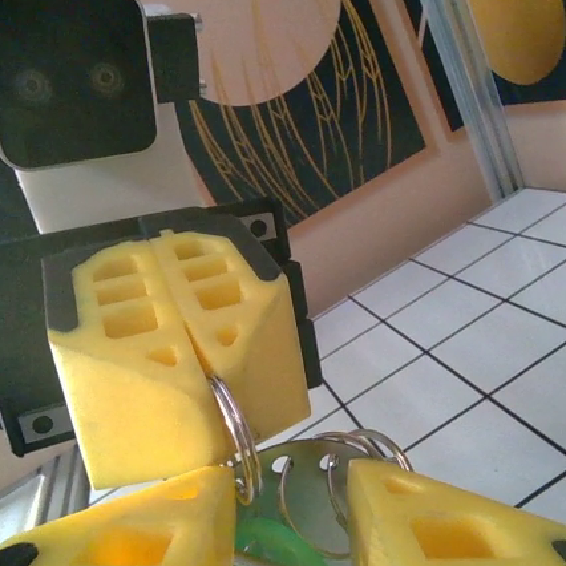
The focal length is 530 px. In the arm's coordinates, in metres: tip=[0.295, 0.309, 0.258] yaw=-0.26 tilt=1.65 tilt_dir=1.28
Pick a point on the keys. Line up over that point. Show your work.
Keys: at (316, 497)
Going straight down, the gripper lands at: (292, 490)
Error right in the picture ≈ -0.001 m
Error up in the picture ≈ 0.010 m
Picture right, in the arm's axes = (cos(yaw), sin(yaw)) = (cos(-0.26), sin(-0.26)) = (0.966, -0.257)
Picture up, in the arm's axes = (-sin(yaw), cos(yaw)) = (0.257, 0.966)
Move = error right × picture right + error up × picture up = -0.001 × (0.966, -0.257) + 0.010 × (0.257, 0.966) = (0.002, 0.010) m
Target = tip + move = (0.295, 0.309) + (0.002, 0.010) = (0.297, 0.319) m
Length of the move = √(0.002² + 0.010²) = 0.010 m
Lined up before the move (within 0.02 m)? 0.010 < 0.02, so yes
